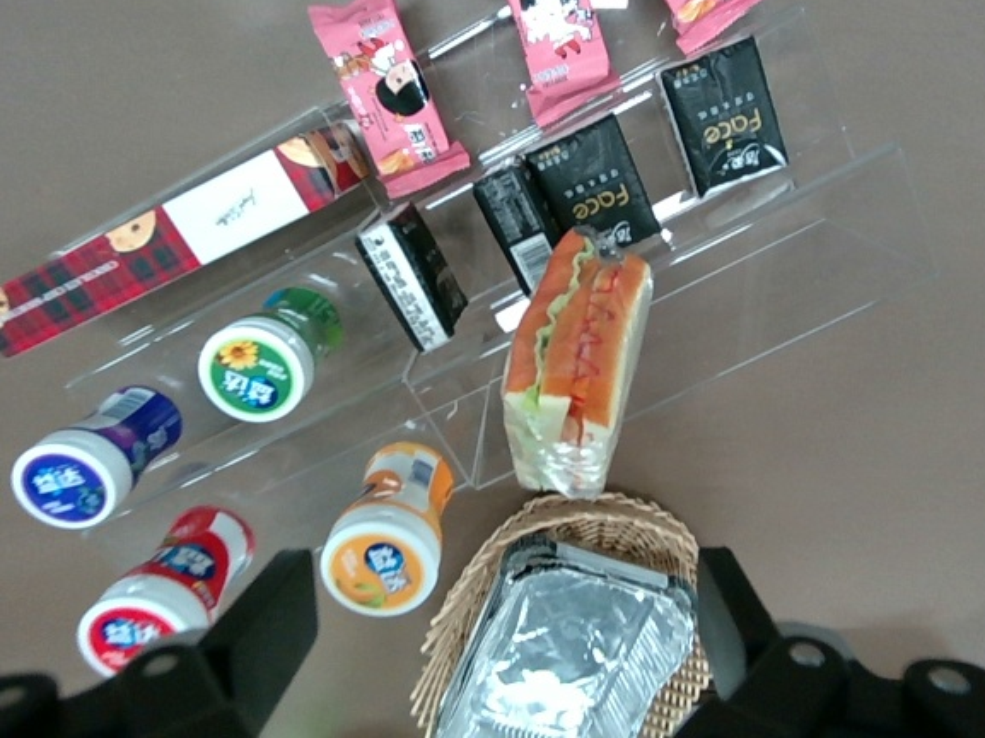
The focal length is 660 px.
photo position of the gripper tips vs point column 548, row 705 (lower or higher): Higher
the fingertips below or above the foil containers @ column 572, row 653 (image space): Above
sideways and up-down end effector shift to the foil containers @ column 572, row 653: Right: 2.3 cm, down: 26.0 cm
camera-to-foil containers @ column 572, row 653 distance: 53.7 cm
